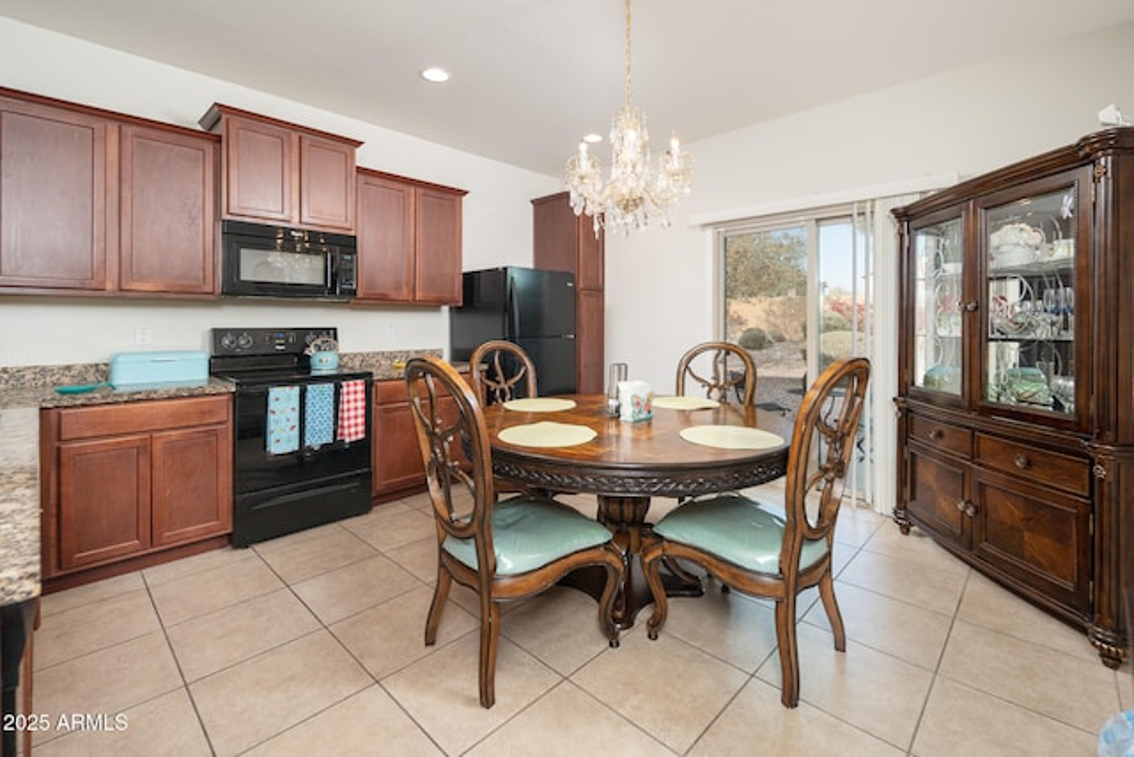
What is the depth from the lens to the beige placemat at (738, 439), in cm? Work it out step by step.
Opposite edges: (680, 437), (782, 437)
True size parallel to the image plane ≈ 37.4 cm
Size in pixels = 782 - 680 = 102 px
Focal length ≈ 520 px
Distance = focal length · true size / size in pixels = 520 · 37.4 / 102 = 190.7 cm
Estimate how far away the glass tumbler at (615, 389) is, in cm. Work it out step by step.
Opposite edges: (619, 362), (613, 416)
True size parallel to the image plane ≈ 24.7 cm
Size in pixels = √((619 - 613)² + (416 - 362)²) = 54 px
Distance = focal length · true size / size in pixels = 520 · 24.7 / 54 = 237.9 cm
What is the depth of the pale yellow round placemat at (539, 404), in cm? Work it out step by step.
Opposite edges: (502, 406), (576, 404)
True size parallel to the image plane ≈ 37.0 cm
Size in pixels = √((576 - 502)² + (406 - 404)²) = 74 px
Distance = focal length · true size / size in pixels = 520 · 37.0 / 74 = 260.0 cm
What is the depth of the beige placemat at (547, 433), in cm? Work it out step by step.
Opposite edges: (497, 434), (596, 434)
True size parallel to the image plane ≈ 36.7 cm
Size in pixels = 596 - 497 = 99 px
Distance = focal length · true size / size in pixels = 520 · 36.7 / 99 = 192.8 cm
